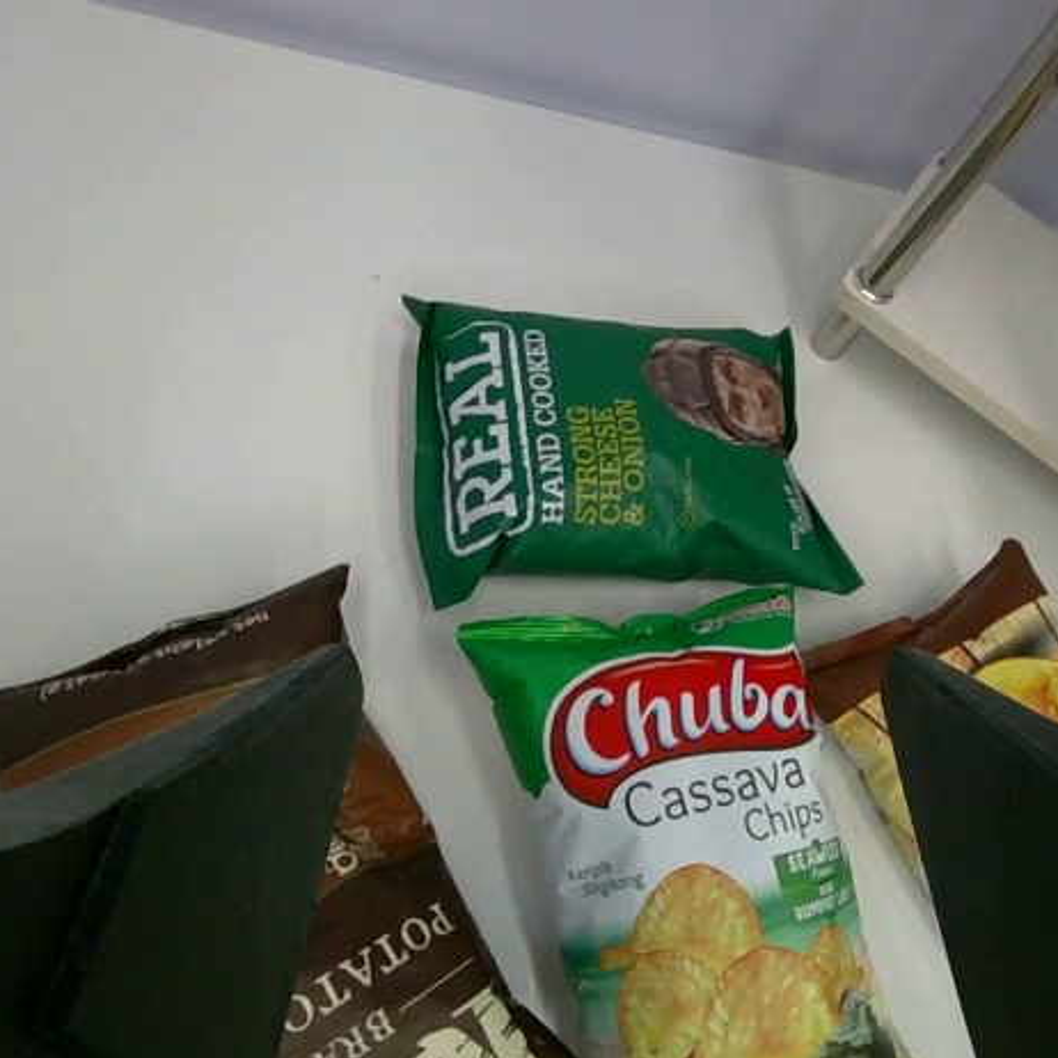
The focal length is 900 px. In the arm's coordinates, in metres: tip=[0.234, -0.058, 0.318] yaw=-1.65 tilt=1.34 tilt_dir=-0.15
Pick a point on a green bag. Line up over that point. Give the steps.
Green bag: pixel (598, 447)
Going straight down, the gripper lands at: (440, 876)
Gap right in the image ≈ 0.053 m
Gap up in the image ≈ 0.208 m
Image right, in the arm's axes = (cos(yaw), sin(yaw)) = (cos(-1.65), sin(-1.65)) = (-0.079, -0.997)
Image up, in the arm's axes = (-sin(yaw), cos(yaw)) = (0.997, -0.079)
Move = gap right × image right + gap up × image up = 0.053 × (-0.079, -0.997) + 0.208 × (0.997, -0.079) = (0.203, -0.069) m
Goal = tip + move = (0.234, -0.058) + (0.203, -0.069) = (0.437, -0.127) m
Distance to move = √(0.203² + (-0.069)²) = 0.214 m
Lined up to begin with (within 0.02 m)? 0.214 ≥ 0.02, so no
